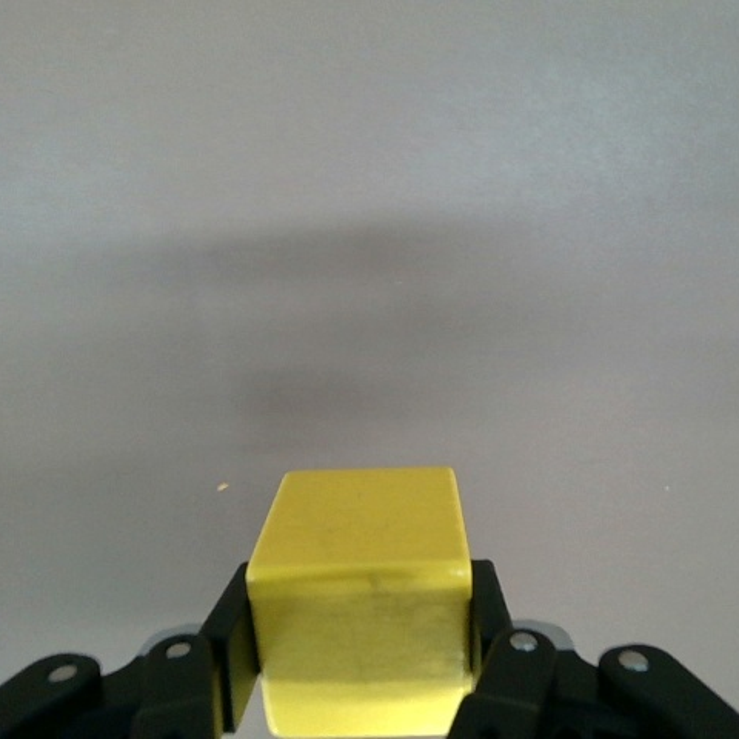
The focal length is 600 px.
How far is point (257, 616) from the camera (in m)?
0.136
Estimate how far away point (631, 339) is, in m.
0.379
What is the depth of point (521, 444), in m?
0.405
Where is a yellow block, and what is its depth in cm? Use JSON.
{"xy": [357, 587], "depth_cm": 12.7}
